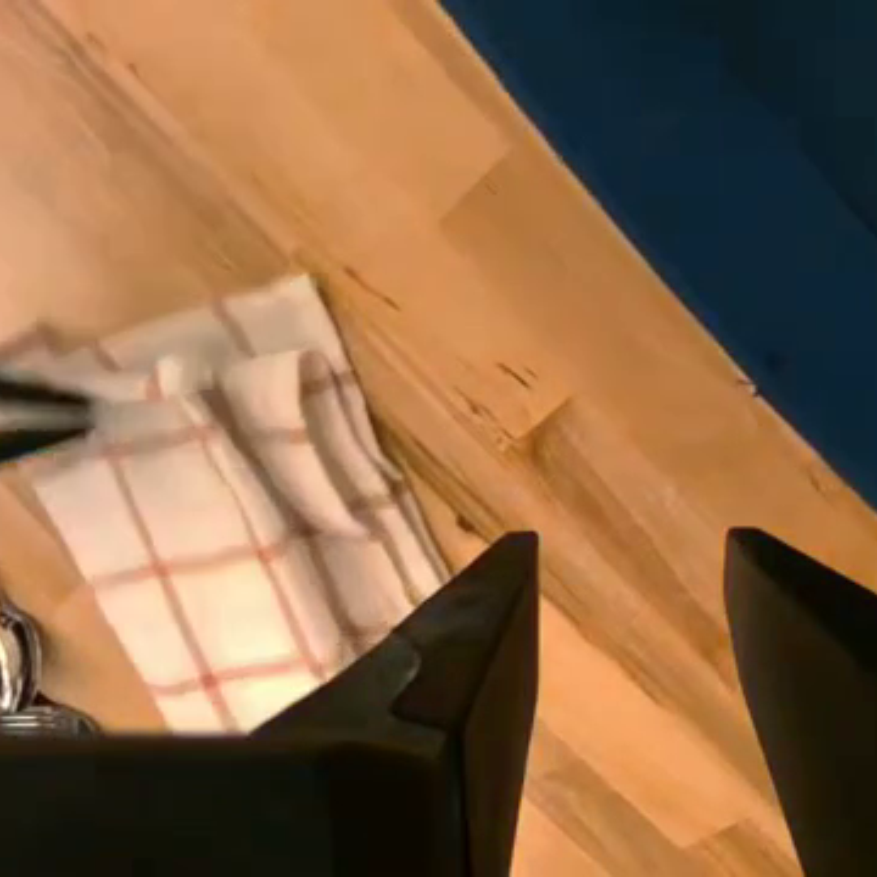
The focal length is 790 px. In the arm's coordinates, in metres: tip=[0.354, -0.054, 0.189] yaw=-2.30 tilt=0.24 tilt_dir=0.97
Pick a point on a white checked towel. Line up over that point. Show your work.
White checked towel: at (230, 503)
Where the gripper would land: (715, 291)
Offset right in the image ≈ -0.200 m
Offset up in the image ≈ -0.097 m
Image right, in the arm's axes = (cos(yaw), sin(yaw)) = (cos(-2.30), sin(-2.30)) = (-0.666, -0.746)
Image up, in the arm's axes = (-sin(yaw), cos(yaw)) = (0.746, -0.666)
Move = offset right × image right + offset up × image up = -0.200 × (-0.666, -0.746) + (-0.097) × (0.746, -0.666) = (0.061, 0.214) m
Target = tip + move = (0.354, -0.054) + (0.061, 0.214) = (0.415, 0.160) m
Length of the move = √(0.061² + 0.214²) = 0.223 m
Lined up before the move (within 0.02 m)? 0.223 ≥ 0.02, so no
